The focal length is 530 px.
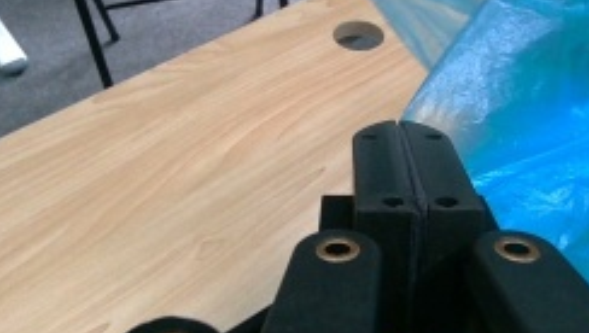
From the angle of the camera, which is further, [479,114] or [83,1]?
[83,1]

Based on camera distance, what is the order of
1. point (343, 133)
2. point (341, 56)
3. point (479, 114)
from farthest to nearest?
point (341, 56) > point (343, 133) > point (479, 114)

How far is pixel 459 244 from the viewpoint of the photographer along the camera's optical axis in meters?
0.080

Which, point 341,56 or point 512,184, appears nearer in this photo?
point 512,184

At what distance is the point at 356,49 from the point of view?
49.1 centimetres

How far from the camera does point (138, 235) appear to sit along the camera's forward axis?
365 mm

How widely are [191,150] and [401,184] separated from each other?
0.340 meters

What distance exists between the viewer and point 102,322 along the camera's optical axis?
32.6 centimetres

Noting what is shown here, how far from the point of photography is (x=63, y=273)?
0.349 meters

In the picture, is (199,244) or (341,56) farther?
(341,56)

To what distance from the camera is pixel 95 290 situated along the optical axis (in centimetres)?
34.0

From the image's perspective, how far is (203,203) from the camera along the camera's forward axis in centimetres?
37.9

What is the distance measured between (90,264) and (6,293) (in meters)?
0.050

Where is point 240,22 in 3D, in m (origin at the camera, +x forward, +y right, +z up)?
(1.569, -0.157, 0.427)

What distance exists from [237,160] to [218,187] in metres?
0.028

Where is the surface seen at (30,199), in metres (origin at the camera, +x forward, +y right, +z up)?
(0.391, -0.185, -0.023)

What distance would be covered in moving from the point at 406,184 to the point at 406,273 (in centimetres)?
1.6

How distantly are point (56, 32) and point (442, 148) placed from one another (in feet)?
5.508

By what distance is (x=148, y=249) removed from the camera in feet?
1.172

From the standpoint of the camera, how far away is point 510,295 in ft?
0.205

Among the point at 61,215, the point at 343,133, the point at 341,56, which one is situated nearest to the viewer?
the point at 61,215

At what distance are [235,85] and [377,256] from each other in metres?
0.405

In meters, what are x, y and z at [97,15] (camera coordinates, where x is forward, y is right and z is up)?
(1.567, -0.565, 0.438)
